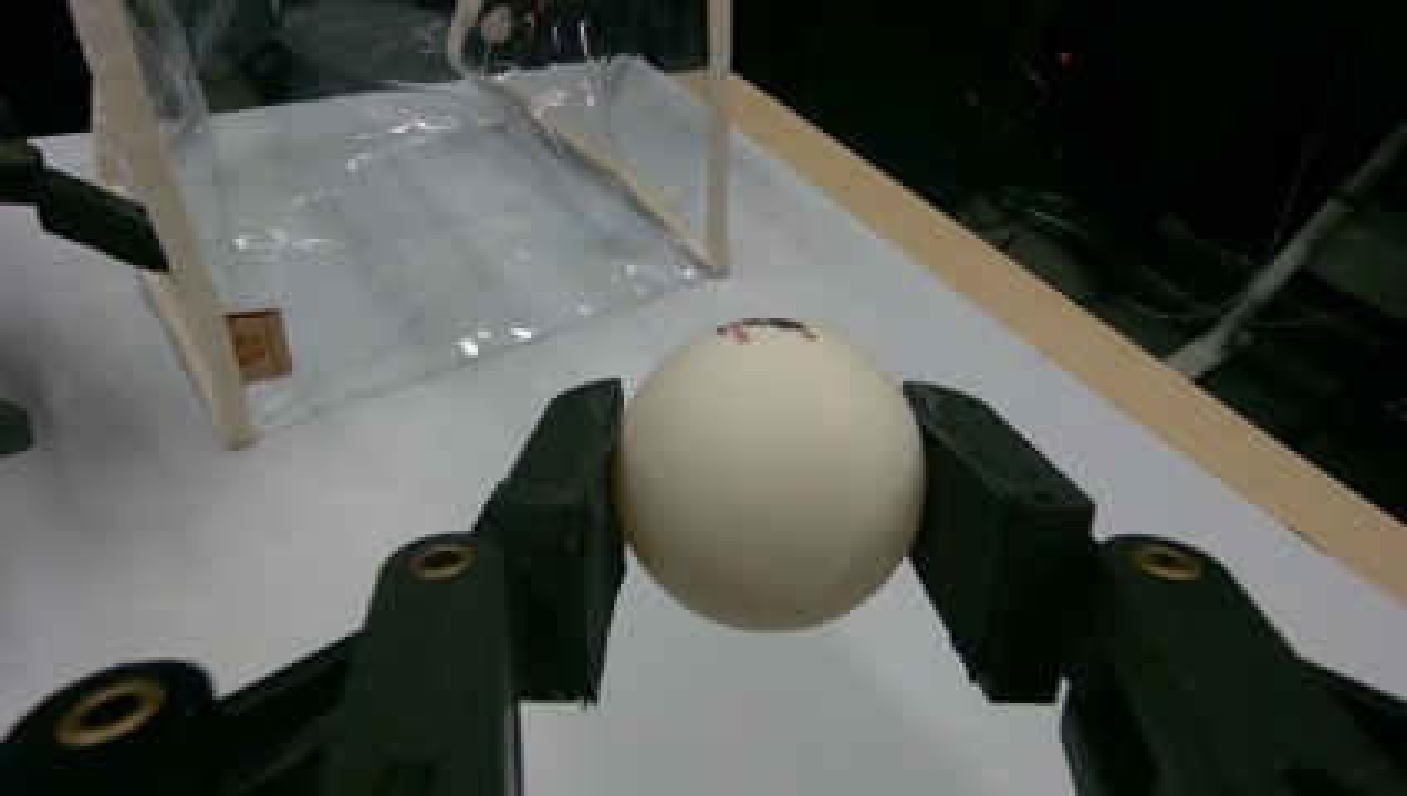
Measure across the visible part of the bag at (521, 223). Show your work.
True size ≈ 24.4 cm
Endpoints: (154, 223), (725, 223)
Apparent size = 725 - 154 = 571 px
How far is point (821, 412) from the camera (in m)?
0.079
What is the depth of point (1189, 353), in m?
1.413
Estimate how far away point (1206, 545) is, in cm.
31.0
